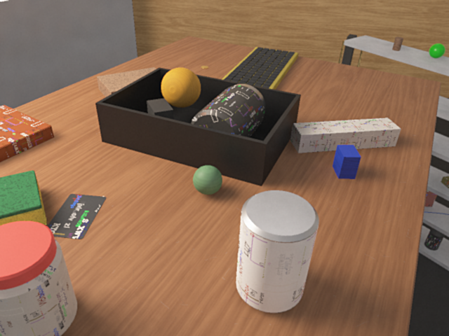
> Is the block at (346, 162) or is the spot at pixel (319, 236) the farther one from the camera?
block at (346, 162)
> The keyboard at (263, 68) and the box at (344, 134): which is further from the camera?
keyboard
> How much distance separates the camera from the can at (275, 250)? [millimetres] Digits only.
340
> Let me know whether the spot at pixel (403, 324) is farther from the camera than 200 mm. (yes/no)
yes
> At what distance from the camera does the spot at pixel (290, 94) appear? [millimetres] Digits only.
690
> Which one's nearer, the spot at pixel (18, 234) or the spot at pixel (80, 38)?
spot at pixel (18, 234)
